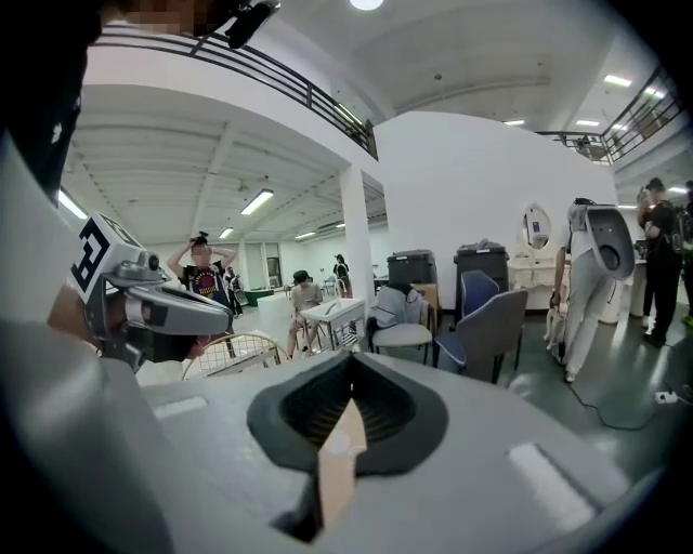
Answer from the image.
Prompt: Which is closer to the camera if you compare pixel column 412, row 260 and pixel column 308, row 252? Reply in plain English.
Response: Pixel column 412, row 260 is nearer.

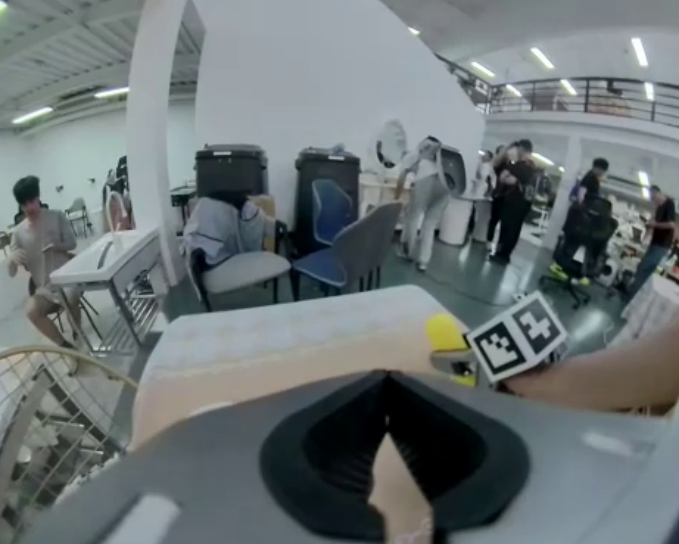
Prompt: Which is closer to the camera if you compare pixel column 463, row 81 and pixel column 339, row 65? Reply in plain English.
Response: Pixel column 339, row 65 is nearer.

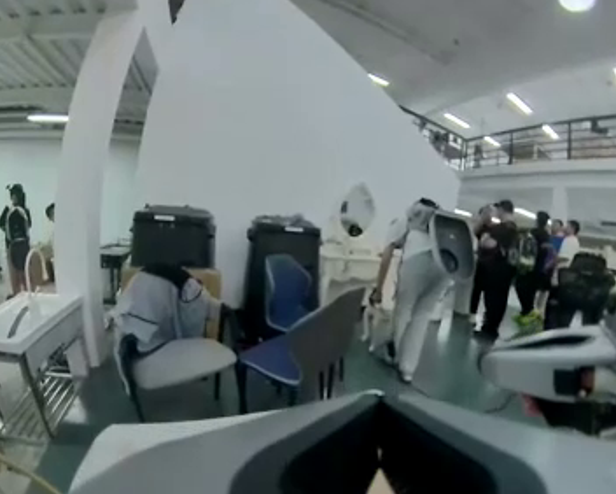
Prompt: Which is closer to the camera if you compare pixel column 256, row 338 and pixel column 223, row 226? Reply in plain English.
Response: Pixel column 256, row 338 is nearer.

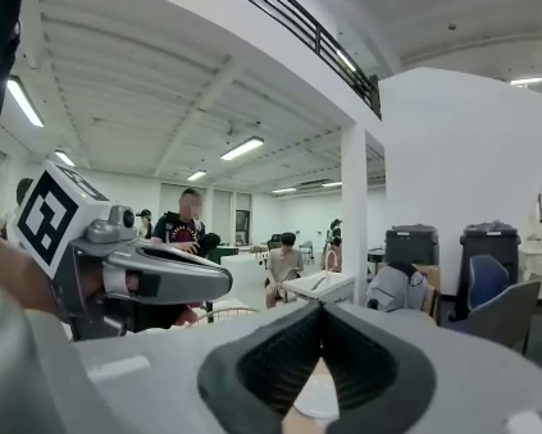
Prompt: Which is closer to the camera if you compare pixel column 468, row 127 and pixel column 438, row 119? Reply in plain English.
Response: Pixel column 468, row 127 is nearer.

